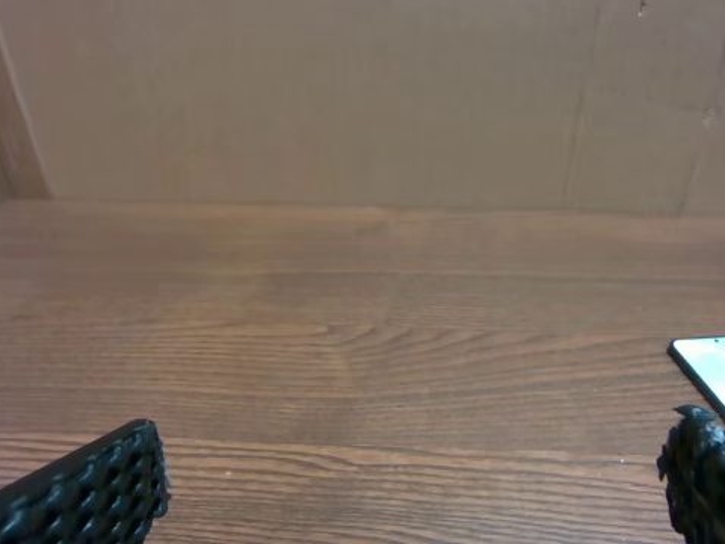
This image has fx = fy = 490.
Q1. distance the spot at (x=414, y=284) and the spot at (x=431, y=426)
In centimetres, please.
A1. roughly 17.2 cm

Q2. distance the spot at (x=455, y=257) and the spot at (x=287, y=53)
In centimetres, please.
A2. roughly 29.2 cm

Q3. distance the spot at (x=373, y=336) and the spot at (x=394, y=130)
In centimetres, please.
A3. roughly 28.4 cm

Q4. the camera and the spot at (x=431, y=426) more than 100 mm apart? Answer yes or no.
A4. yes

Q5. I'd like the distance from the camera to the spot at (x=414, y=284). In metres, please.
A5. roughly 0.458 m

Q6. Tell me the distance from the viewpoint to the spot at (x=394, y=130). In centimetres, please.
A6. roughly 57.5 cm

